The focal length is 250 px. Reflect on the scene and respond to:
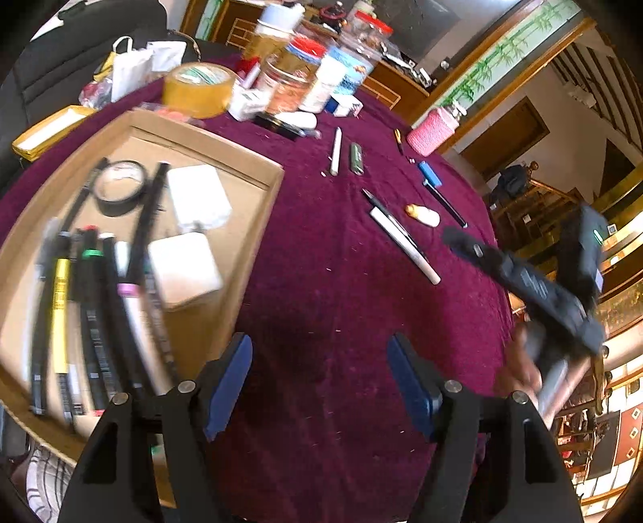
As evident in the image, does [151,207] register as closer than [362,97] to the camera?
Yes

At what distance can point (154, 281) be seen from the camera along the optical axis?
153 mm

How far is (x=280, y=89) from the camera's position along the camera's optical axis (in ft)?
0.946

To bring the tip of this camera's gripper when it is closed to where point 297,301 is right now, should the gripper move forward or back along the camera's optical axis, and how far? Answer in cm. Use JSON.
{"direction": "forward", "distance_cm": 9.7}

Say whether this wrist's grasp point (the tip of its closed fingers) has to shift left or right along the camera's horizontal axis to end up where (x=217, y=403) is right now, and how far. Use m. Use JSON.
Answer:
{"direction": "left", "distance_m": 0.035}

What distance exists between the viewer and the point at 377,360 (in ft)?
0.797

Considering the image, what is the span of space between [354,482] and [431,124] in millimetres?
707

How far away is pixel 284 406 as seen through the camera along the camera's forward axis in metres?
0.179

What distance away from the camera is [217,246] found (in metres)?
0.207

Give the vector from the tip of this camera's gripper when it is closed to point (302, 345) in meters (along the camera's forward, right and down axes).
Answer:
(0.081, -0.015, 0.031)

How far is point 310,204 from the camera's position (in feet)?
0.950

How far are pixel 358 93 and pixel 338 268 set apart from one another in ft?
1.945

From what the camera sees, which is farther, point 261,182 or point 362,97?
point 362,97

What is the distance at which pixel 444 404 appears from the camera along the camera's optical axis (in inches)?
2.66

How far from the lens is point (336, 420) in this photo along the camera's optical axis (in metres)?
0.193

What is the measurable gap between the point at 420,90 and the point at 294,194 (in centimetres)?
114.9

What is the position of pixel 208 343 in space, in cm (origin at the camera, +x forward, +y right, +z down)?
(16.7, -8.4, 5.5)

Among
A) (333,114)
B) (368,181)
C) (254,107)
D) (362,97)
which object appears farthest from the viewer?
(362,97)

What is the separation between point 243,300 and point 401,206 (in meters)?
0.310

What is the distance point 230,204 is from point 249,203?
2.1 cm

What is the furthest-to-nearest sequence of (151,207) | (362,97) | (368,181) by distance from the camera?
(362,97)
(368,181)
(151,207)

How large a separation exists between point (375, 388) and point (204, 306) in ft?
0.591

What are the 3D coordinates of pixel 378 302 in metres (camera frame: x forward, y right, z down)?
(0.277, 0.067, 0.036)

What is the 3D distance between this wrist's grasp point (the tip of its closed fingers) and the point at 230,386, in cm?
5.9

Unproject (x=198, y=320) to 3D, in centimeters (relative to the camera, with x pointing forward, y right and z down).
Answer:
(17.1, -9.4, 3.8)

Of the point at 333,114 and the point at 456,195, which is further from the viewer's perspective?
the point at 456,195

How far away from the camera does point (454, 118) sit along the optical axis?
0.467 meters
